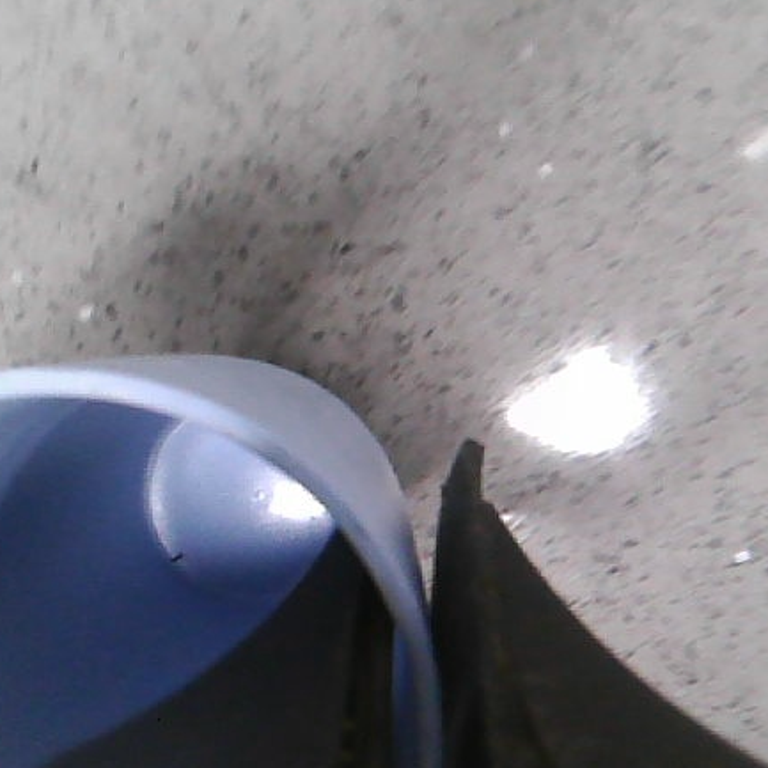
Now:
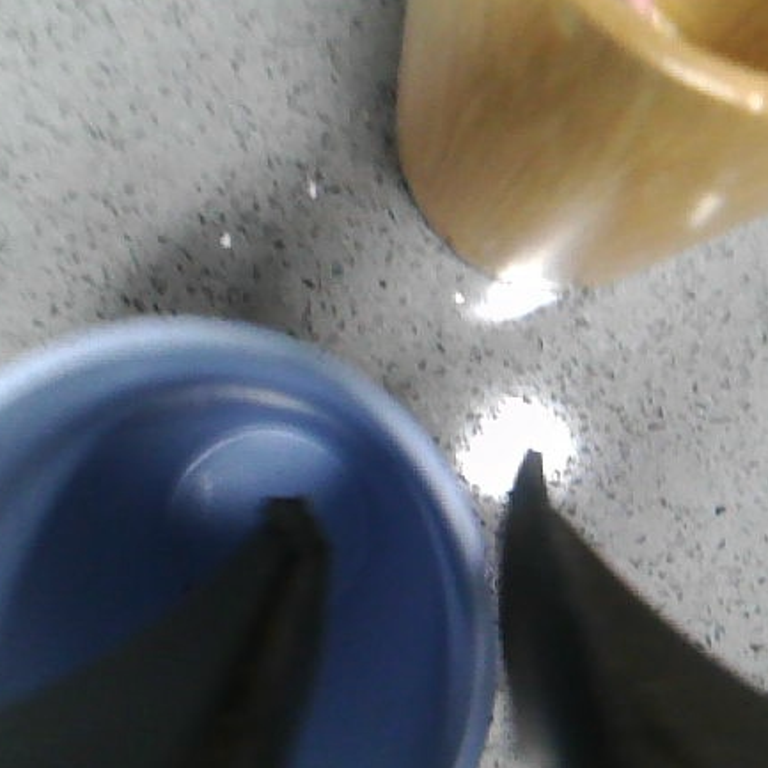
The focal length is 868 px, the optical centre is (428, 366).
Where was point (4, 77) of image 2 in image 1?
out of view
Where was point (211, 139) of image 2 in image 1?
out of view
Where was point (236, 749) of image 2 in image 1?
on the gripper
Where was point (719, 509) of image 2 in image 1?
out of view
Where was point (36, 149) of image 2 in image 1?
out of view
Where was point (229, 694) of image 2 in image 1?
on the gripper
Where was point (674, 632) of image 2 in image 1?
on the gripper
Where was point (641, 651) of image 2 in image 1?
on the gripper
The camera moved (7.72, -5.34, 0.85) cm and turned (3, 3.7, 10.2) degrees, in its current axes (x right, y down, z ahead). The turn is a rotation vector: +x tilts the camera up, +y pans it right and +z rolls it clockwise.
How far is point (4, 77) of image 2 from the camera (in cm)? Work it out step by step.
In image 1: out of view, so can't triangulate
Depth: about 20.5 cm
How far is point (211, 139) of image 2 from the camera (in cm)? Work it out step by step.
In image 1: out of view, so can't triangulate
Depth: about 20.8 cm
